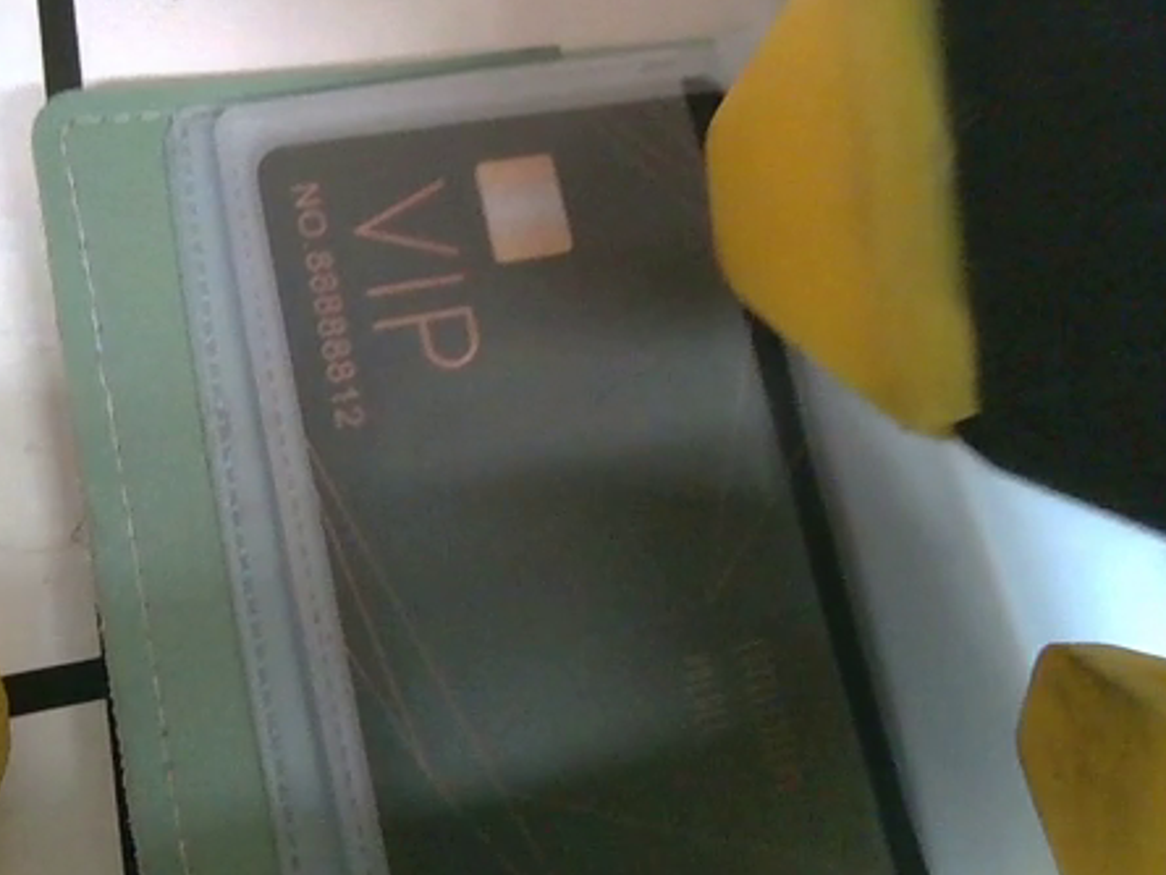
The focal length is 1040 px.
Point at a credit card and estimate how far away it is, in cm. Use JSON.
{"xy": [611, 742], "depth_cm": 9.9}
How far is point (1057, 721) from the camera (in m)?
0.090
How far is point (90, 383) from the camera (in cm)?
10.0
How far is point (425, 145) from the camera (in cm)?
10.8
